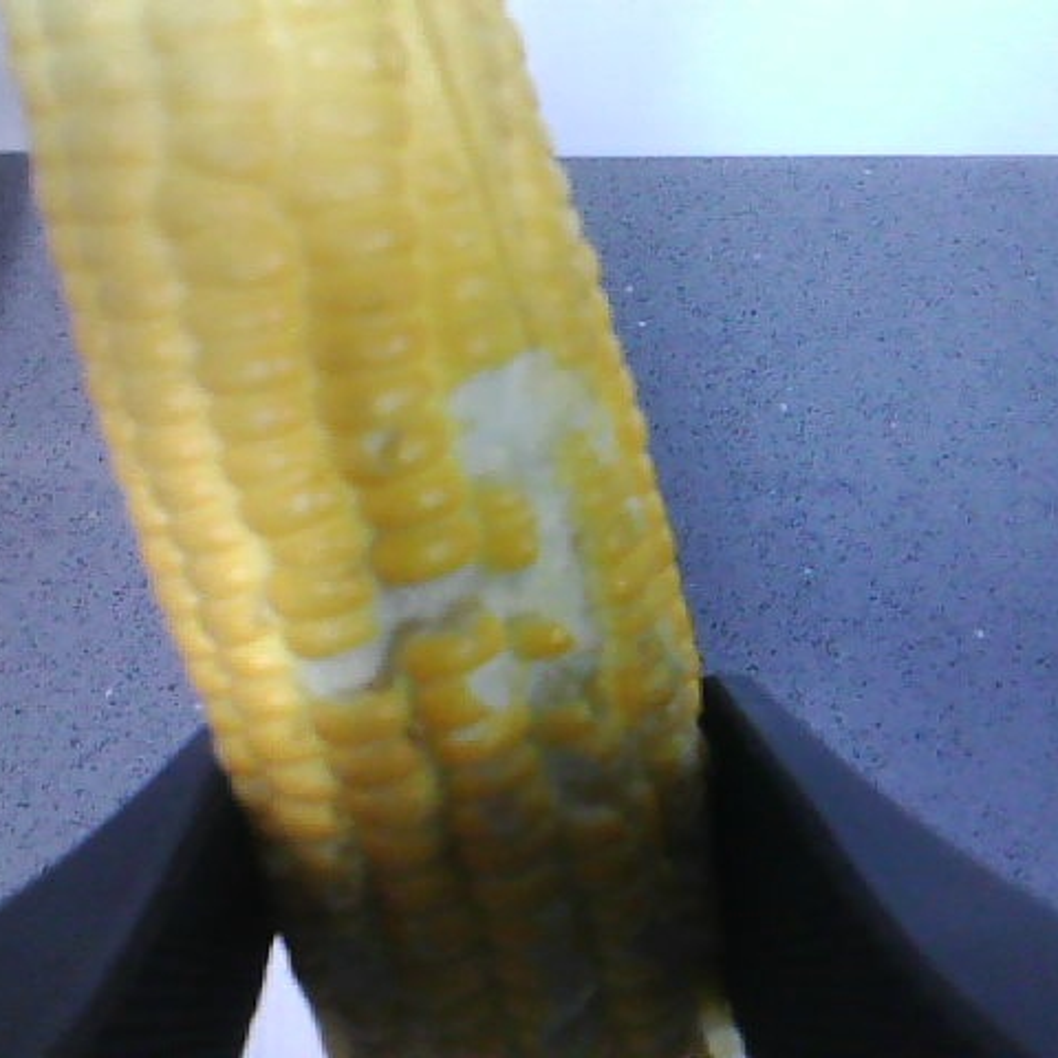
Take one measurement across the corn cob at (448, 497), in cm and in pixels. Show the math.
True size ≈ 4.4 cm
Opposite edges: (154, 584), (645, 440)
Apparent size = √((645 − 154)² + (584 − 440)²) = 512 px
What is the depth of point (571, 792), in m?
0.096
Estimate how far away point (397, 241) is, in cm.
8.1
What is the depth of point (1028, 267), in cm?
52.7
